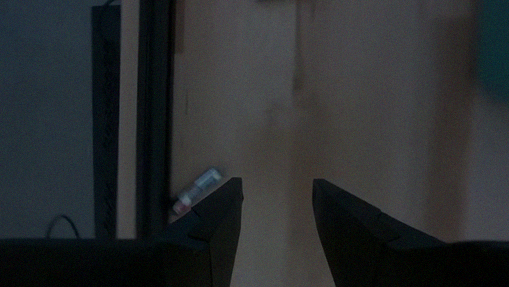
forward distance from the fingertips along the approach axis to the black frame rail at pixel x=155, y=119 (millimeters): 97
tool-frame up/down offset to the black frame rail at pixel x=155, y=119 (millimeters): up by 7
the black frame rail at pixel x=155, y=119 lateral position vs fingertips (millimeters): left by 89
